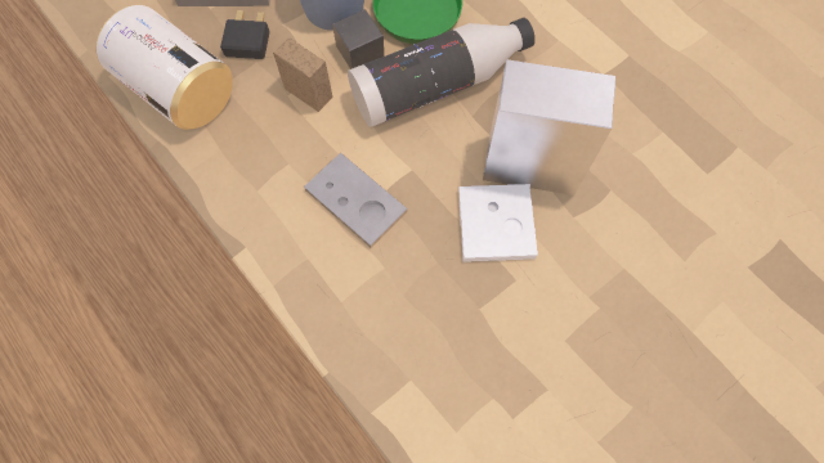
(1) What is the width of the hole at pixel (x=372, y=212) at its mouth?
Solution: roughly 1.0 inches
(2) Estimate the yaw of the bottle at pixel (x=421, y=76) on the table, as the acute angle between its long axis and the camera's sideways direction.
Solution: roughly 25 degrees
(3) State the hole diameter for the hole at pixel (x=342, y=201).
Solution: roughly 0.4 inches
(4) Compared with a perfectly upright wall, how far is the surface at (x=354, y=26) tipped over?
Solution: roughly 90 degrees
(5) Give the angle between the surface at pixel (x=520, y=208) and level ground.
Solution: roughly 0 degrees
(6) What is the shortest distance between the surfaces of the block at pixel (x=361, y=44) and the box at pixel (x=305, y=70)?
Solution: roughly 1.4 inches
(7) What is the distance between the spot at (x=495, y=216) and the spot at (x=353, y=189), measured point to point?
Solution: roughly 5.3 inches
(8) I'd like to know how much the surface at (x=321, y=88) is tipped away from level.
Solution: roughly 90 degrees
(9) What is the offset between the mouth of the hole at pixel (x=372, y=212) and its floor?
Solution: roughly 0.3 inches
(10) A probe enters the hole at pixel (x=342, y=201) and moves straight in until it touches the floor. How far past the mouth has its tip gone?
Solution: roughly 0.2 inches
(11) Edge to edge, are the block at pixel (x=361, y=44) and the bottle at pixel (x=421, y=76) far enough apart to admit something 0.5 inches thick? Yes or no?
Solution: yes
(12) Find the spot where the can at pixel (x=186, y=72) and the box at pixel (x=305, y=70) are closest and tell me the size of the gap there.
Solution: roughly 1.8 inches
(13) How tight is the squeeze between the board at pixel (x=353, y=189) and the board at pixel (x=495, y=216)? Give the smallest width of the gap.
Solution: roughly 1.9 inches
